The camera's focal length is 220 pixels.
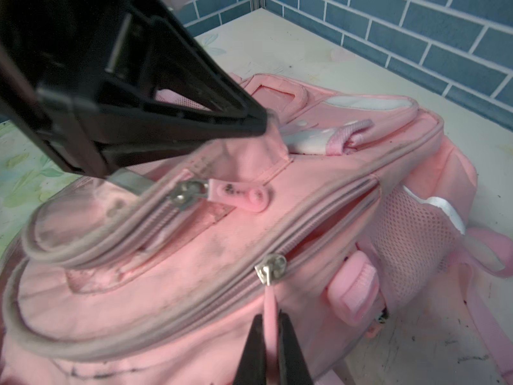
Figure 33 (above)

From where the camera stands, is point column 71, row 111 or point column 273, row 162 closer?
point column 71, row 111

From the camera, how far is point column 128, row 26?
approximately 0.078 metres

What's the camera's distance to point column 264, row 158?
approximately 0.112 metres

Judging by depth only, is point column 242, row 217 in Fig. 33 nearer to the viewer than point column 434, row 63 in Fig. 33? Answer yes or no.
yes

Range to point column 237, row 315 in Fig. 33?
approximately 0.090 metres

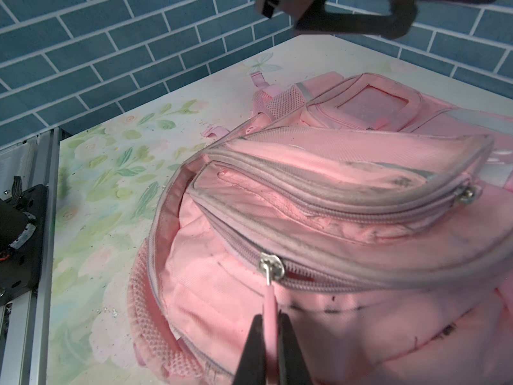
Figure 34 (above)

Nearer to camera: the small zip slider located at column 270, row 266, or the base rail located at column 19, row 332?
the small zip slider

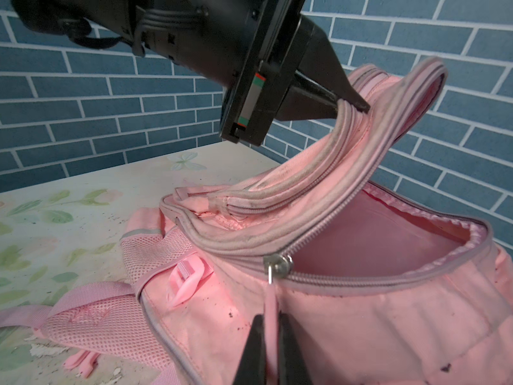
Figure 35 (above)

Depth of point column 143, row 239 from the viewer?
approximately 0.245 metres

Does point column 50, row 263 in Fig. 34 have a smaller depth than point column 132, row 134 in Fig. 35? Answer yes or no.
yes

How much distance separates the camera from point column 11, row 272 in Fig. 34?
approximately 0.299 metres

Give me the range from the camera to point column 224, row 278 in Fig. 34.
approximately 0.133 metres

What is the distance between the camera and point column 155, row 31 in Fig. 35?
approximately 0.112 metres

